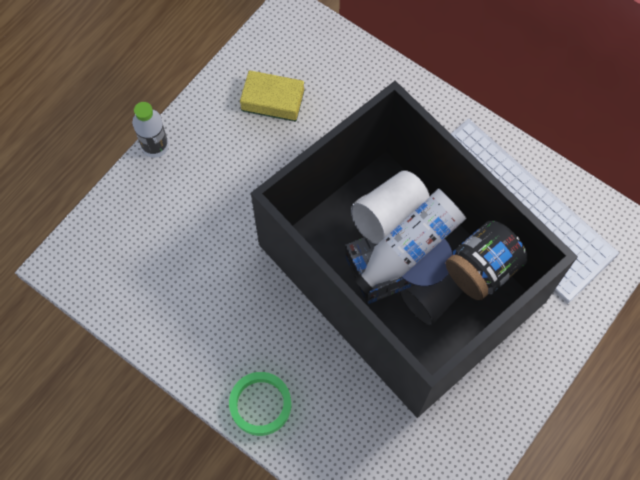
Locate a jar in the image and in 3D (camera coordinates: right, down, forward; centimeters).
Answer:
(486, 260), at (25.1, 3.1, 147.5)

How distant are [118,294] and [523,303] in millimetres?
680

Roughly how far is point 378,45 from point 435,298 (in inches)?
21.11

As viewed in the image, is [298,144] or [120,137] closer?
[298,144]

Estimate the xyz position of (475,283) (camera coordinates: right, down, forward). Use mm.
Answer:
(234, 65, 1474)

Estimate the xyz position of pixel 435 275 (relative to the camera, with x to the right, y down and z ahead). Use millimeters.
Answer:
(181, 56, 1538)

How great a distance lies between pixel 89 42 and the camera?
8.684 feet

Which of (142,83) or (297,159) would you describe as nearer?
(297,159)

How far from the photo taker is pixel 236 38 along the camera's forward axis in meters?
1.85

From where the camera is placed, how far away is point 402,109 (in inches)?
62.40

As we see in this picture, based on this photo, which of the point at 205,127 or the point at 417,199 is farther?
the point at 205,127

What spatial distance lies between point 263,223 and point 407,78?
0.46 m

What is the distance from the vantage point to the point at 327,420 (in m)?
1.58

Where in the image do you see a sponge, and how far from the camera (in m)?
[272,96], 1.762 m

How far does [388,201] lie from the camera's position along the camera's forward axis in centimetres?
151.1

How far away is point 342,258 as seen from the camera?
168.5 centimetres

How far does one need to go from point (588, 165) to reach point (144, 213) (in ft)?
3.22

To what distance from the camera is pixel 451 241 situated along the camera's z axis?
169.6 centimetres

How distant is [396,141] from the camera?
1692mm
